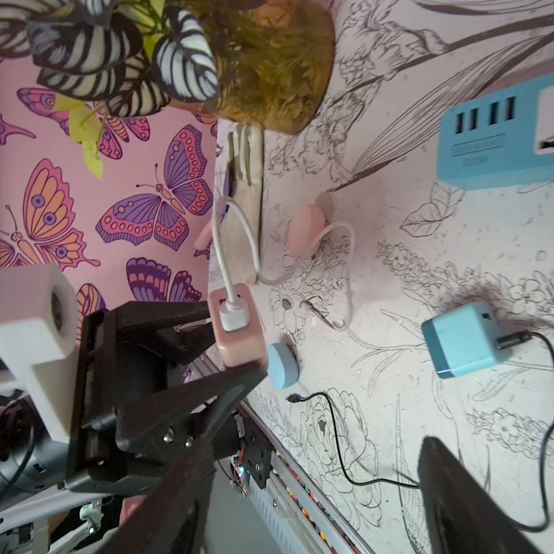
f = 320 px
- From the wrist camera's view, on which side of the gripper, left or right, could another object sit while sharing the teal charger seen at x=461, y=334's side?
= right
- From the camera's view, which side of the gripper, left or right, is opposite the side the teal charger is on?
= left
